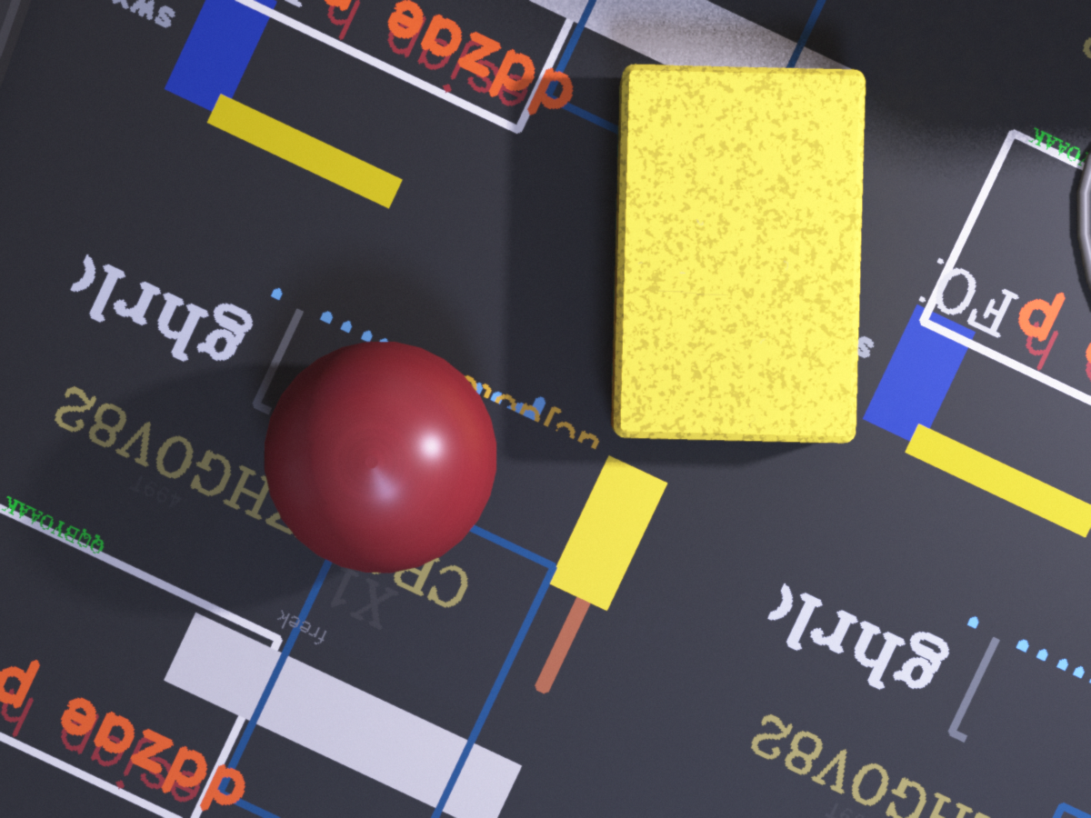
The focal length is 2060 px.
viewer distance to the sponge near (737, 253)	59.5 centimetres
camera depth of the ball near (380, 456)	56.0 centimetres
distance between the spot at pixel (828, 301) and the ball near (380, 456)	13.9 centimetres
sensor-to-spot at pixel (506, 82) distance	62.5 centimetres
